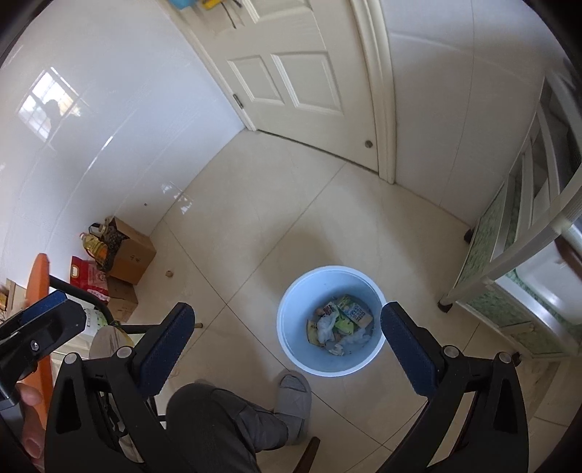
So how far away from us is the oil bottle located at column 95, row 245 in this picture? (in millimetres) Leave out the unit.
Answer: 892
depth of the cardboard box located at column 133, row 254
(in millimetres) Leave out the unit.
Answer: 1023
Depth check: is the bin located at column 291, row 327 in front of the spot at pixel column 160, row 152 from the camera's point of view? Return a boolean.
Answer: true
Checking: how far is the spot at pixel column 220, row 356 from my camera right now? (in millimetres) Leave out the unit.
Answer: 781
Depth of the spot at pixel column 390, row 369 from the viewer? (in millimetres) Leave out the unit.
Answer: 571
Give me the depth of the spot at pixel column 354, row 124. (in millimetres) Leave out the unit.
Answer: 721
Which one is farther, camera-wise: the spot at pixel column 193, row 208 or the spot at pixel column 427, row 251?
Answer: spot at pixel column 193, row 208
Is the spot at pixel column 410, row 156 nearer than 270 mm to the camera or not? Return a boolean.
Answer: false
